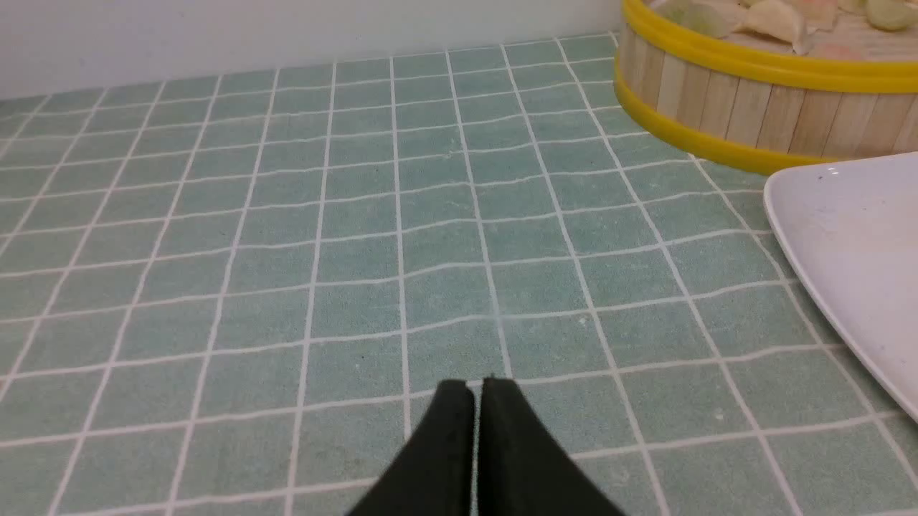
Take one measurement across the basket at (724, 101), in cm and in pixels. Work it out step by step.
True size ≈ 7.1 cm
Opposite edges: (748, 170), (775, 52)
Size in the image = √((775 − 748)² + (170 − 52)²) = 121 px
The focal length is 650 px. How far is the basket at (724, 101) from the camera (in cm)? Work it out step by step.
Distance = focal length × true size ÷ size in the image = 650 × 7.1 ÷ 121 = 38.1 cm
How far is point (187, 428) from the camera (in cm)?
28.2
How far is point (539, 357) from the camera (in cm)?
29.9
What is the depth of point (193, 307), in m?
0.340
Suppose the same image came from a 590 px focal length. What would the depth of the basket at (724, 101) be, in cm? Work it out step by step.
Distance = focal length × true size ÷ size in the image = 590 × 7.1 ÷ 121 = 34.6 cm
